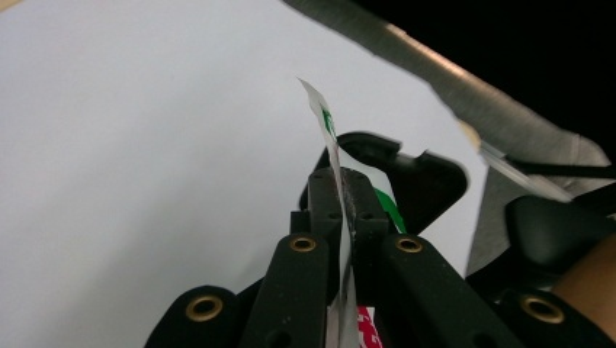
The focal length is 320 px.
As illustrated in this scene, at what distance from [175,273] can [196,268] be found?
16 mm

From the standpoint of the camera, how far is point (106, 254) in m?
0.235

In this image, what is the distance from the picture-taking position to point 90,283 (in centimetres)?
22.5

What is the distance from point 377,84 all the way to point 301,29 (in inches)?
4.57

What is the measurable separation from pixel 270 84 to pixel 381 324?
0.303 meters

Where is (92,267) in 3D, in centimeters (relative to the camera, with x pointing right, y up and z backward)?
(-15.8, -6.9, -23.0)

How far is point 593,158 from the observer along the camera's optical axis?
4.792 ft

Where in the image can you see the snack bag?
(329, 137)

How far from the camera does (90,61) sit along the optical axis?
298 mm

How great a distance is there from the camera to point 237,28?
36.3 cm

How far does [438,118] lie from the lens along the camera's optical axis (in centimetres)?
38.5

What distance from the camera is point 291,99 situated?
34.0 cm

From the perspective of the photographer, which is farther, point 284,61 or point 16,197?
point 284,61

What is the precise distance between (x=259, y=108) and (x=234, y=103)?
25 mm

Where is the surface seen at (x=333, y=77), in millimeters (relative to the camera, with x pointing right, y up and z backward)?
(30, 113, -369)

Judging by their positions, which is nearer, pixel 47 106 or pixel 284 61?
pixel 47 106

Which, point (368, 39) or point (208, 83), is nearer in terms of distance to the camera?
point (208, 83)

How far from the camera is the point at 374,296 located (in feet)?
0.268
